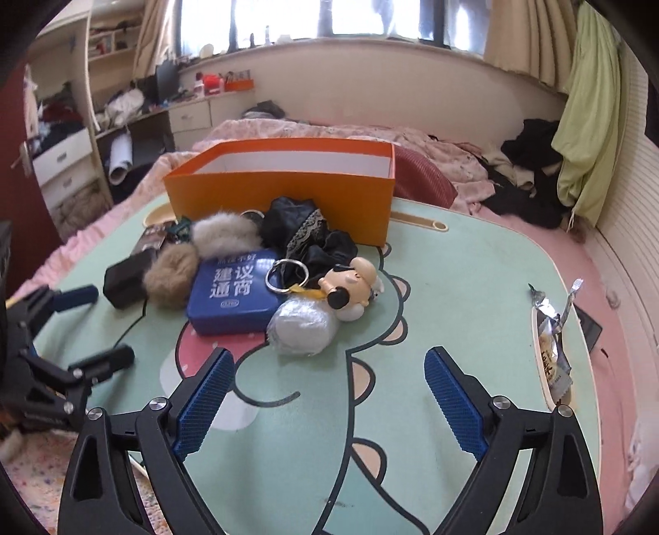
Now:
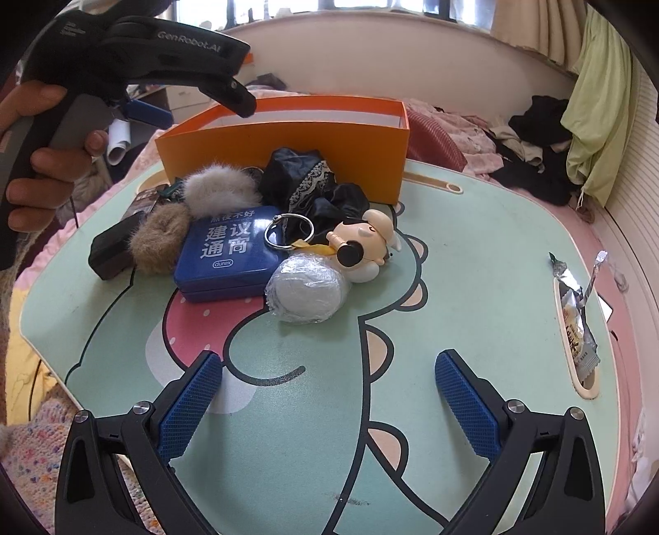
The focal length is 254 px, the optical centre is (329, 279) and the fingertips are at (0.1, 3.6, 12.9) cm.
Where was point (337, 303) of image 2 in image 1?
[327, 339]
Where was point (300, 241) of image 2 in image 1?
[296, 286]
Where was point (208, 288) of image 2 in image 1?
[216, 323]
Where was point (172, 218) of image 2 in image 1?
[182, 258]
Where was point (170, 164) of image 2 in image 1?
[177, 203]
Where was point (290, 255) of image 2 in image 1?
[288, 298]
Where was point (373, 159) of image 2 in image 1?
[363, 207]
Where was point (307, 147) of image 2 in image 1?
[302, 195]
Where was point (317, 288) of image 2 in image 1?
[309, 328]
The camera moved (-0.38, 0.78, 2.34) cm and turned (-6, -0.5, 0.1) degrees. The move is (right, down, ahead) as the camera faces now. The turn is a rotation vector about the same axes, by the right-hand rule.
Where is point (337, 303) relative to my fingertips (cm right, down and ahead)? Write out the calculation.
In image 1: (327, 339)
Lens distortion: small
Corrected for the turn = (327, 339) rotated by (6, 0.5, -0.1) degrees = (329, 311)
Shift in x = 329 − 337 = -8 px, too small to triangulate
Depth by eye ≈ 11.8 cm
Right of the camera = (x − centre x) × depth / focal length = (337 − 329) × 11.8 / 254 = 0.4 cm
Down from the camera = (y − centre y) × depth / focal length = (303 − 279) × 11.8 / 254 = 1.1 cm
Offset = (right, down, depth) − fingertips = (0.4, 1.1, 11.8) − (0.1, 3.6, 12.9) = (0.3, -2.5, -1.1) cm
Between the fingers? no
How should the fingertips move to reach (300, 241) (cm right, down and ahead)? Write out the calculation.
In image 1: (296, 286)
Lens distortion: small
Corrected for the turn = (296, 286) rotated by (6, 0.5, -0.1) degrees = (298, 259)
Shift in y = 259 − 241 = 18 px
Pixels from centre = 259 − 279 = -20 px
Depth = (focal length × move down − pixels from centre × move ahead) / shift = (254 × 0.78 − (-20) × 2.34) / 18 = (198.12 − (-46.8)) / 18 = 244.92 / 18 = 13.6 cm
Right of the camera = (x − centre x) × depth / focal length = (300 − 329) × 13.6 / 254 = -1.6 cm
Down from the camera = (y − centre y) × depth / focal length = (241 − 279) × 13.6 / 254 = -2.0 cm
Offset = (right, down, depth) − fingertips = (-1.6, -2.0, 13.6) − (0.1, 3.6, 12.9) = (-1.7, -5.6, 0.7) cm
Between the fingers? no
